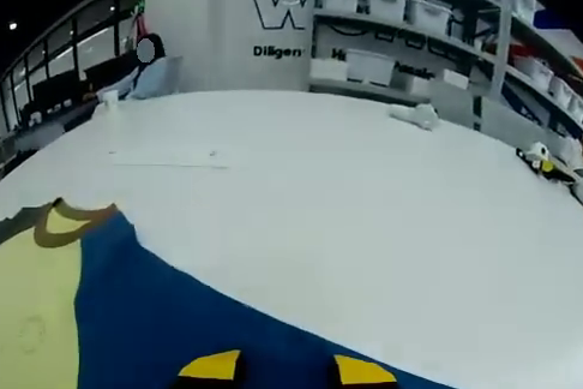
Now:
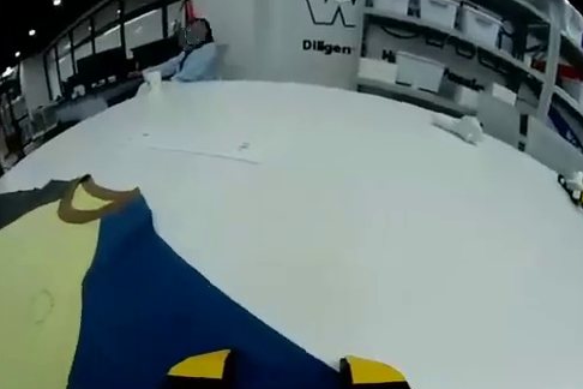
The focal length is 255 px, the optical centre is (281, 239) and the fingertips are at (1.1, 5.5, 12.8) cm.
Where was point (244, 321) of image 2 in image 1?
[248, 319]
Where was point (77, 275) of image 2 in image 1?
[66, 298]
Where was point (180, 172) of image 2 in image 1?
[154, 185]
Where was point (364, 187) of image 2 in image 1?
[335, 181]
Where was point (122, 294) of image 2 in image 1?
[118, 310]
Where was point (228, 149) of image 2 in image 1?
[197, 158]
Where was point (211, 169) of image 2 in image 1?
[185, 179]
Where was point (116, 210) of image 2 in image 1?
[95, 229]
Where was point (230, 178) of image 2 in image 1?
[205, 185]
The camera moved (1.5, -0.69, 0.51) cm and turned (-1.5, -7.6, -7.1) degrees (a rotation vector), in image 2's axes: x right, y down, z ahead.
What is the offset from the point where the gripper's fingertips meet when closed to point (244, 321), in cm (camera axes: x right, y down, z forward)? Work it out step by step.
Match in image 1: (248, 319)
Lens distortion: small
Corrected for the turn = (248, 319) rotated by (1.5, 7.6, 7.1) degrees = (273, 308)
Disparity in x = 273 − 244 = 29 px
Pixels from centre = 273 − 281 = -8 px
Depth = (focal length × move right − pixels from centre × move ahead) / disparity = (255 × 1.5 − (-8) × 0.51) / 29 = (382.5 − (-4.08)) / 29 = 386.58 / 29 = 13.3 cm
Right of the camera ≈ -2.0 cm
Down from the camera ≈ 4.5 cm
From the fingertips = (right, down, depth) − fingertips = (-2.0, 4.5, 13.3) − (1.1, 5.5, 12.8) = (-3.1, -1.0, 0.5) cm
Between the fingers? maybe
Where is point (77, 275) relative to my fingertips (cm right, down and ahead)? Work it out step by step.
Match in image 1: (66, 298)
Lens distortion: too large to triangulate
Estimated depth ≈ 14.9 cm
Right of the camera ≈ -15.8 cm
Down from the camera ≈ 2.8 cm
From the fingertips = (right, down, depth) − fingertips = (-15.8, 2.8, 14.9) − (1.1, 5.5, 12.8) = (-16.9, -2.7, 2.1) cm
Between the fingers? no
